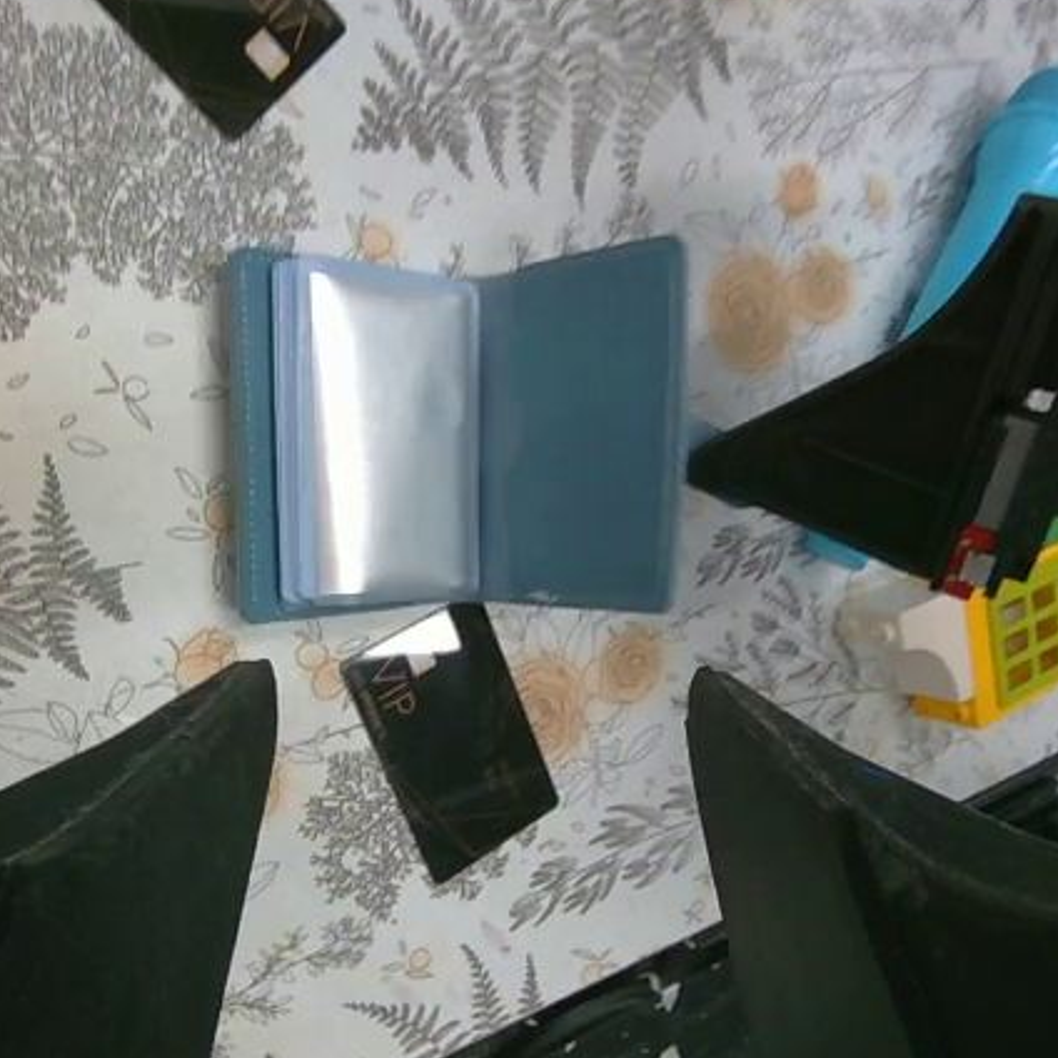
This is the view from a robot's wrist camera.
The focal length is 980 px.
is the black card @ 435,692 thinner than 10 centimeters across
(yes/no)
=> Yes
